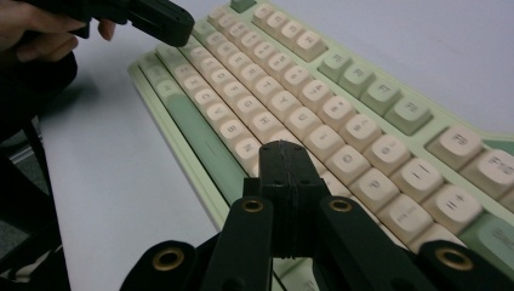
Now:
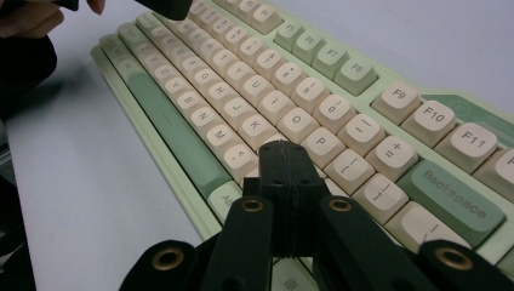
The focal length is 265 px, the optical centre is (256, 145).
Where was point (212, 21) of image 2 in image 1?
[254, 45]
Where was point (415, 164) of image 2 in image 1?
[479, 217]
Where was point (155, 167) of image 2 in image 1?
[193, 194]
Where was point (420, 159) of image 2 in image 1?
[484, 212]
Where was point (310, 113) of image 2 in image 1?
[361, 151]
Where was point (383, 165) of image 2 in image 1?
[444, 217]
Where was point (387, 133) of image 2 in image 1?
[446, 181]
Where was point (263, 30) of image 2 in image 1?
[307, 58]
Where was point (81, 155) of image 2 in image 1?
[118, 175]
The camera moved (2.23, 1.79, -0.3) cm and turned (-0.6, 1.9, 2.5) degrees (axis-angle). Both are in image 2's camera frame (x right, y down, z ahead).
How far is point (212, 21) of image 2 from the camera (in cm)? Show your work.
In image 1: (254, 45)
Lens distortion: small
Without the rotation = (254, 45) rotated by (0.6, -1.9, -2.5) degrees = (241, 42)
Disparity in x = 241 − 212 = 29 px
Pixels from centre = 241 − 256 = -15 px
Depth = (focal length × move right − pixels from centre × move ahead) ÷ disparity = (265 × 2.23 − (-15) × (-0.3)) ÷ 29 = (590.95 − 4.5) ÷ 29 = 586.45 ÷ 29 = 20.2 cm
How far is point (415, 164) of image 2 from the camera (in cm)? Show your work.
In image 1: (479, 217)
Lens distortion: small
Without the rotation = (479, 217) rotated by (0.6, -1.9, -2.5) degrees = (467, 203)
Disparity in x = 467 − 415 = 52 px
Pixels from centre = 467 − 256 = 211 px
Depth = (focal length × move right − pixels from centre × move ahead) ÷ disparity = (265 × 2.23 − 211 × (-0.3)) ÷ 52 = (590.95 − (-63.3)) ÷ 52 = 654.25 ÷ 52 = 12.6 cm
